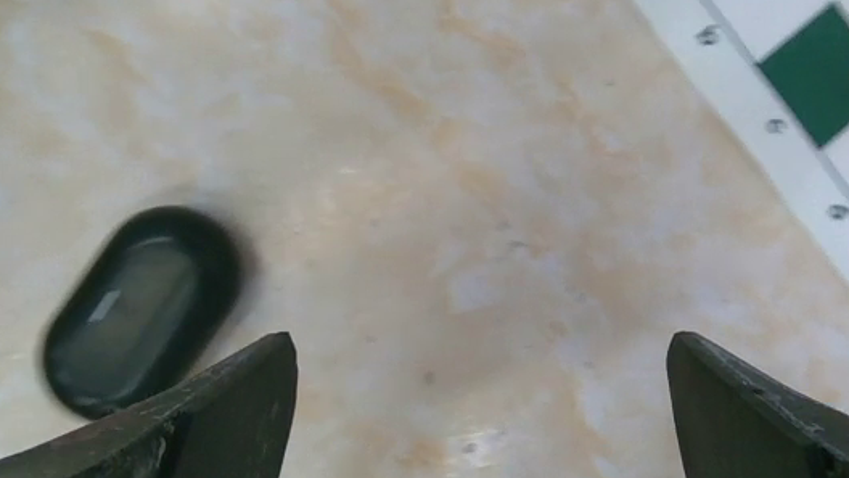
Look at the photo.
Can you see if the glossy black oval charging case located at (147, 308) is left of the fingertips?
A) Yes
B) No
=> A
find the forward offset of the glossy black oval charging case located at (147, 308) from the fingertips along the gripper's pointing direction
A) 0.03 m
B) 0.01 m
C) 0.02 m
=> A
